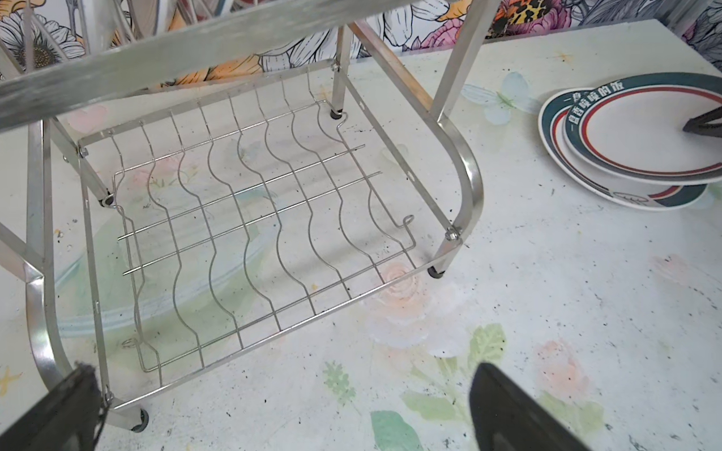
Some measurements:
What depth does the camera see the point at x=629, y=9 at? Approximately 0.719 meters.
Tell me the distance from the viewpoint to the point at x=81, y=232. Approximately 0.383 meters.
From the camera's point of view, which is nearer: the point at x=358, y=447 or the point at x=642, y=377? The point at x=358, y=447.
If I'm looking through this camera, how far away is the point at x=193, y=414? Approximately 0.332 meters.
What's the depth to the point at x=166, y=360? Approximately 0.346 meters.
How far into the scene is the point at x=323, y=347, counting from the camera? Approximately 0.377 meters.
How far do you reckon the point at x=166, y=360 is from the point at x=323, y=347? Approximately 0.147 meters.
